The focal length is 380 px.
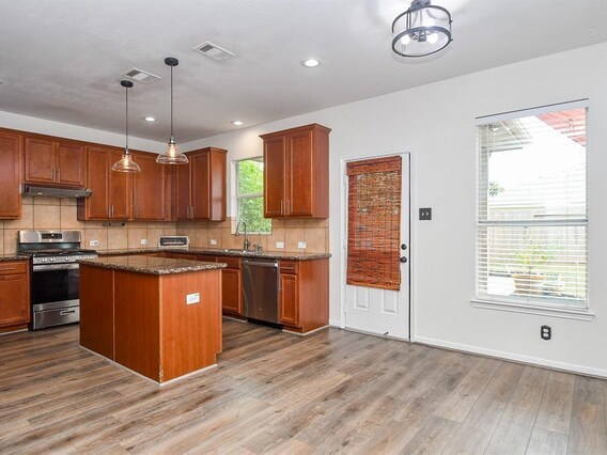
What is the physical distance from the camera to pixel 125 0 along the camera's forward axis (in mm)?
2550

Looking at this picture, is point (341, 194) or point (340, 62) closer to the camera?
point (340, 62)

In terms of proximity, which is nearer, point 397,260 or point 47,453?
point 47,453

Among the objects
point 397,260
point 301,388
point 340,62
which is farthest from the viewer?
point 397,260

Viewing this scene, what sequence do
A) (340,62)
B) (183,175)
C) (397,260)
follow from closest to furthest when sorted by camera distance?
(340,62) < (397,260) < (183,175)

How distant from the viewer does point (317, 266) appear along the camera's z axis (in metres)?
4.77

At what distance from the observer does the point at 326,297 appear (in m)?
4.90

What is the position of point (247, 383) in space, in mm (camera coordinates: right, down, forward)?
(-453, 1258, 3072)

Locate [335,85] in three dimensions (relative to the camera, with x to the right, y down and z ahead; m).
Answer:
(0.34, -1.53, 4.17)

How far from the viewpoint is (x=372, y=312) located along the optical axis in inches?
180

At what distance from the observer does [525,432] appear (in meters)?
2.42

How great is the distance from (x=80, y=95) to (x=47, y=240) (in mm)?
2177

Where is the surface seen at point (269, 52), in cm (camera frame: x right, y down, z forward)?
(-30, -153, 336)

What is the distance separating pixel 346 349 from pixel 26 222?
4609mm

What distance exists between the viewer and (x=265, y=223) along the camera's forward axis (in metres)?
5.71

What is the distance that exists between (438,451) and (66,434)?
2.21 m

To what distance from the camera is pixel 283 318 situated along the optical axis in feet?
15.1

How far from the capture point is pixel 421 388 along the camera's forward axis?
3027mm

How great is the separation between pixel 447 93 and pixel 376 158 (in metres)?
0.99

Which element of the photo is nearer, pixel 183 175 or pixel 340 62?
pixel 340 62

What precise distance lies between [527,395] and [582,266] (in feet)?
4.10

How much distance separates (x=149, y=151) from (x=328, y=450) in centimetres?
595

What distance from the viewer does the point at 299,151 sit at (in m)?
4.84
